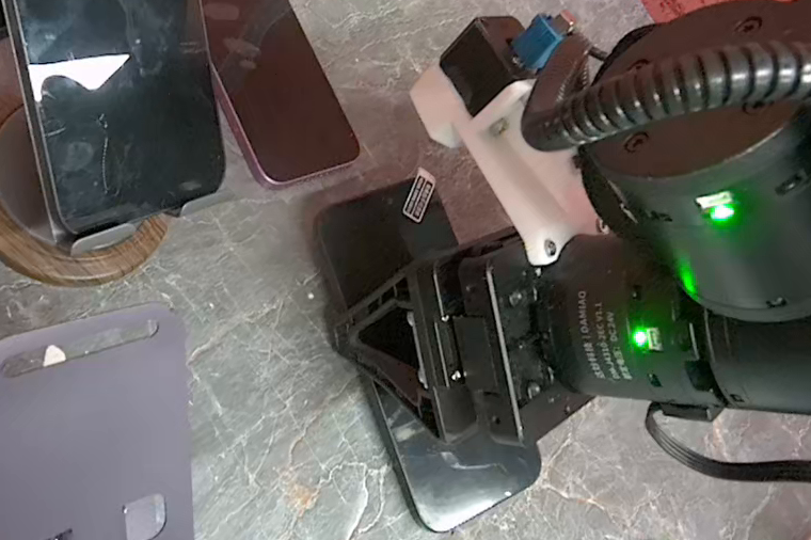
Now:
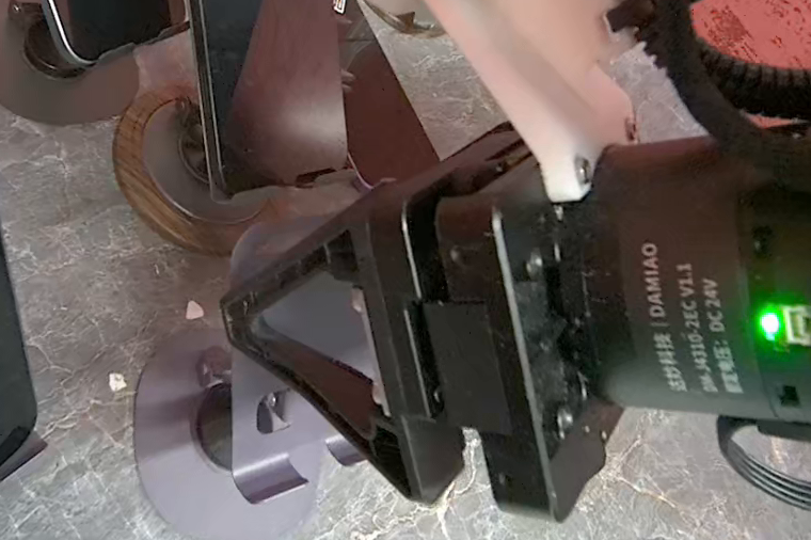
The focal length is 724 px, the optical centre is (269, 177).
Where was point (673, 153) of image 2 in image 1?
moved
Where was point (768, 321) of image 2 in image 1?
moved
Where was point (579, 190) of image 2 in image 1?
moved
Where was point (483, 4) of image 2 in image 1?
moved
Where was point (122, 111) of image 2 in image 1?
out of view
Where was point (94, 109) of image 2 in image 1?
out of view
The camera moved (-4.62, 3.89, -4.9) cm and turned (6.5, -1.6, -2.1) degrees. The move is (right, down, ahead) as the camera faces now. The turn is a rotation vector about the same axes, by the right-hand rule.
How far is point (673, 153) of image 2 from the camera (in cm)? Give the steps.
Match in image 1: it moved, so can't triangulate
Depth by eye ≈ 14.8 cm
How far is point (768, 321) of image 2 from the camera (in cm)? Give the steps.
Match in image 1: it moved, so can't triangulate
Depth by eye ≈ 12.9 cm
